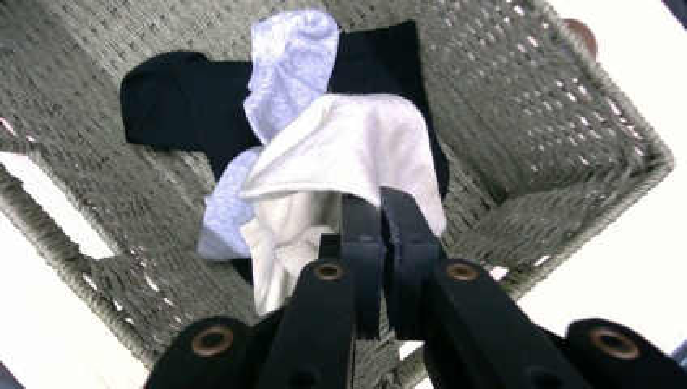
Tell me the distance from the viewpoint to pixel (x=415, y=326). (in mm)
Somewhere near 82 mm.
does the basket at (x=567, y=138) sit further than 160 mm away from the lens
yes
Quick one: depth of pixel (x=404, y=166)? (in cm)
It's 16.4 cm away.
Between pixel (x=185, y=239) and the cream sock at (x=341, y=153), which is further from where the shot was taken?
Pixel (x=185, y=239) is the farther one.
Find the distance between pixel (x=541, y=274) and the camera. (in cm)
It's 16.8 cm away.
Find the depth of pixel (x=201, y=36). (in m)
The camera is 0.278 m from pixel (x=201, y=36).
